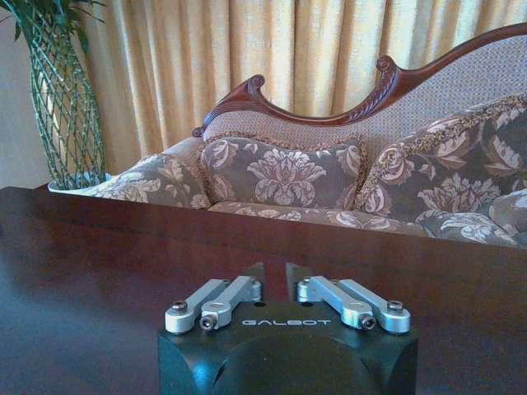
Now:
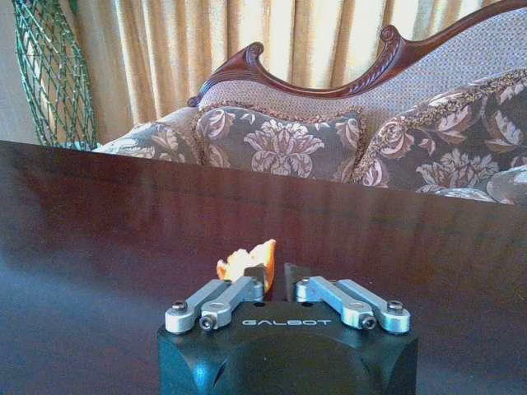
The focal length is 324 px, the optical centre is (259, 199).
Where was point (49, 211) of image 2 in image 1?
[58, 263]
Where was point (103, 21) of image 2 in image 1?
[112, 58]
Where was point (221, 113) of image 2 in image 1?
[224, 143]
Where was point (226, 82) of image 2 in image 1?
[229, 113]
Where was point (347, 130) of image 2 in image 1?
[348, 157]
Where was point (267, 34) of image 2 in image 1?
[268, 66]
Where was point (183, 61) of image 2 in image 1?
[188, 92]
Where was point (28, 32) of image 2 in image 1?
[42, 72]
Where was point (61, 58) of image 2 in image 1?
[72, 95]
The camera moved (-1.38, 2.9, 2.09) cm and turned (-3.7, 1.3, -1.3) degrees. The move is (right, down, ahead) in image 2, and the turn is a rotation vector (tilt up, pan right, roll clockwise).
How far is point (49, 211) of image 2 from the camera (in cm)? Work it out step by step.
In image 1: (58, 263)
Lens distortion: small
Without the rotation = (58, 263) rotated by (3.7, -1.3, 1.3) degrees = (49, 238)
Shift in y = 238 - 211 = 27 px
Pixels from centre = 238 - 199 = 39 px
Depth = (focal length * move down - pixels from centre * move ahead) / shift = (324 * 2.9 - 39 * 2.09) / 27 = (939.6 - 81.51) / 27 = 858.09 / 27 = 31.8 cm
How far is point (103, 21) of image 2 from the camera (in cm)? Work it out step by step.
In image 1: (112, 58)
Lens distortion: small
Without the rotation = (112, 58) rotated by (3.7, -1.3, 1.3) degrees = (102, 27)
Shift in y = 27 - 21 = 6 px, too small to triangulate
Depth by eye ~ 208.1 cm
